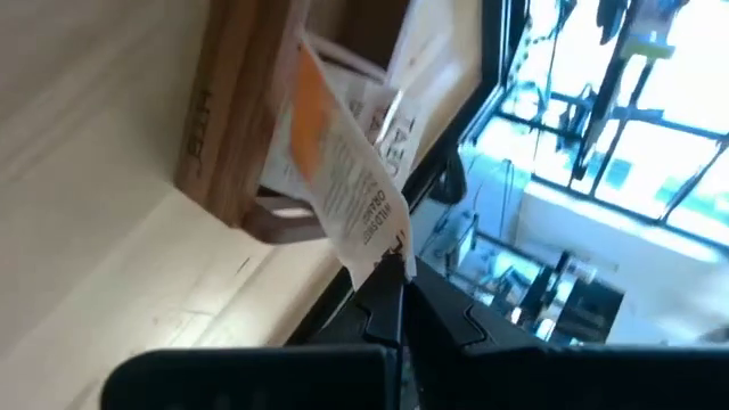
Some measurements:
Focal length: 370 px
Seen from the camera, the wooden box @ column 229, row 126 lies at a depth of 155 mm.
The actual distance between pixel column 146, row 285 and pixel column 676, row 172 is close to 4497 mm.
Seen from the camera, pixel column 146, row 285 lies at a depth of 181 mm.
Between pixel column 165, row 111 and pixel column 429, row 56, the lens is nearest to pixel column 165, row 111.
Looking at pixel column 676, row 172 and pixel column 123, row 287, the one further back is pixel column 676, row 172.
The actual distance between pixel column 509, row 113 and the wooden box @ column 229, row 126 is close to 3339 mm.
Pixel column 509, row 113 sits 3153 mm from the camera.
The Euclidean distance from pixel column 429, row 56 to pixel column 123, row 287 measures 270 mm.
